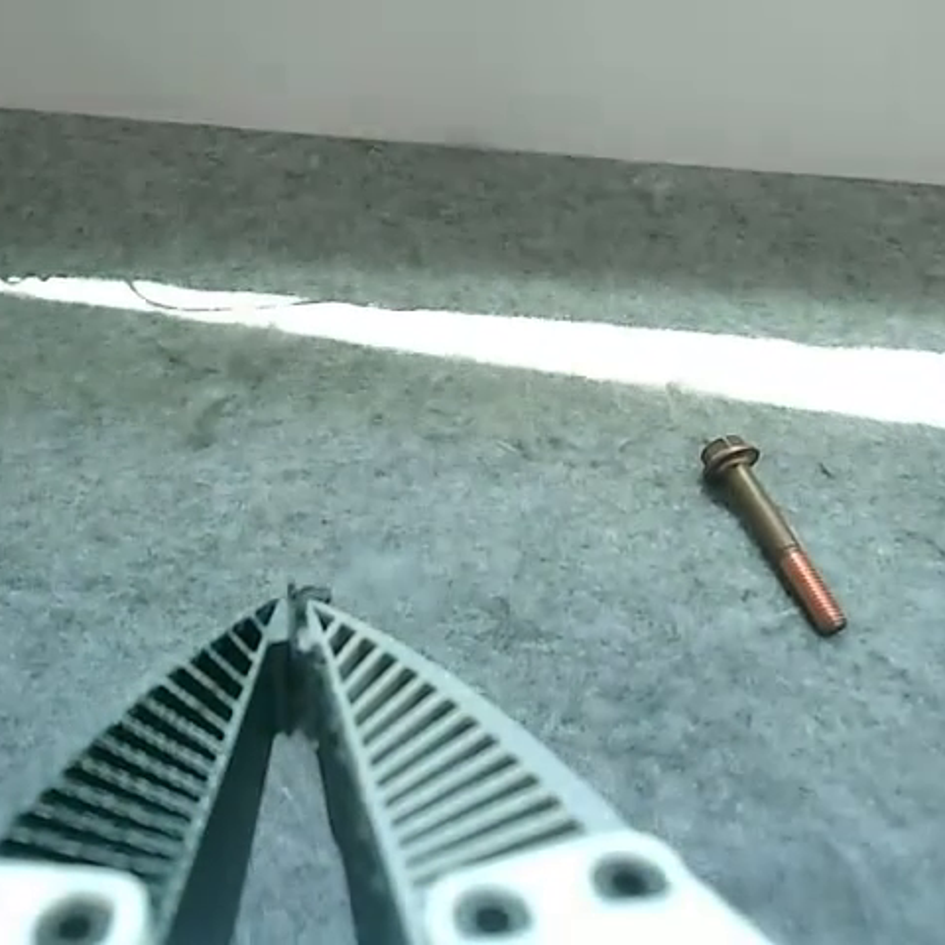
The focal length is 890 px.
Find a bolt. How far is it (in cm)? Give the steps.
Pixel: (776, 534)
Edge pixels: (713, 442), (846, 621)
Size in the image = √((846 − 713)² + (621 − 442)²) = 223 px
True size ≈ 7.2 cm
Distance from the camera = focal length × true size / size in the image = 890 × 7.2 / 223 = 28.7 cm
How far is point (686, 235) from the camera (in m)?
0.425
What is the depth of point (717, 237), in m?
0.425
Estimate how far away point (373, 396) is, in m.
0.344
